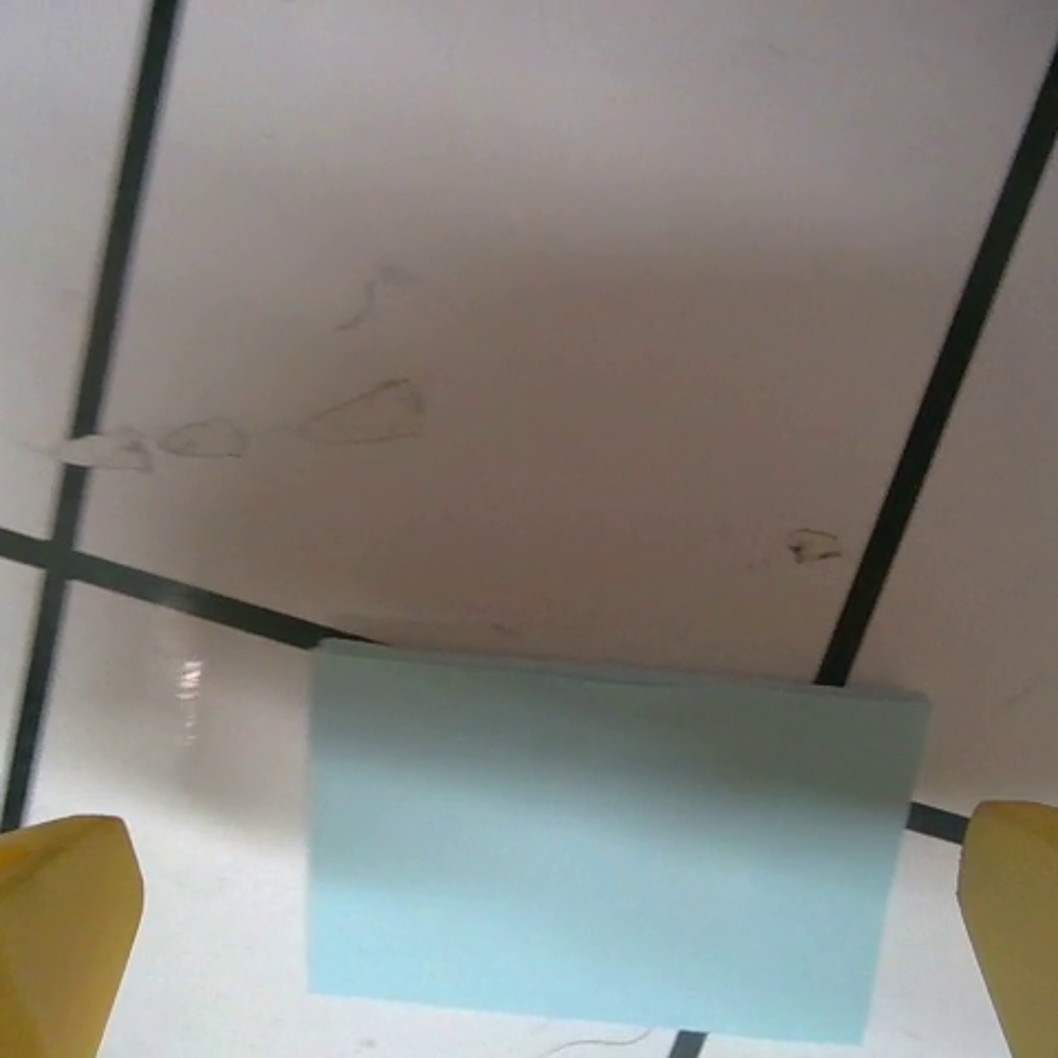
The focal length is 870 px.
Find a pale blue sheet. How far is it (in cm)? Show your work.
Pixel: (583, 843)
Edge pixels: (312, 817), (891, 871)
Apparent span = sqrt((891 - 312)^2 + (871 - 817)^2) = 582 px
Physical span ≈ 7.7 cm
Depth = focal length * physical span / apparent span = 870 * 7.7 / 582 = 11.5 cm
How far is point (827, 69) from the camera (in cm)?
9.7
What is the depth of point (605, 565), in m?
0.11
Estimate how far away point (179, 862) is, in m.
0.12
